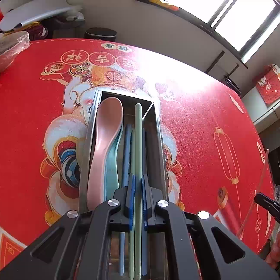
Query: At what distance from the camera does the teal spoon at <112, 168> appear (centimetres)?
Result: The teal spoon at <112, 168> sits about 15.0cm away.
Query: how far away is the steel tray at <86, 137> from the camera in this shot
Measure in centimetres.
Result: Estimated at 13.7cm.
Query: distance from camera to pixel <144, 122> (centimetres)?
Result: Depth: 21.8cm.
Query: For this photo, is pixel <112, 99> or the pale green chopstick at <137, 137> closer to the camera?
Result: The nearer one is the pale green chopstick at <137, 137>.
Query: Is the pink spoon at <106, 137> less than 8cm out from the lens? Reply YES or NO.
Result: NO
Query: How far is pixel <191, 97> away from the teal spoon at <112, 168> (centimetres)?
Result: Somewhere around 29.5cm.
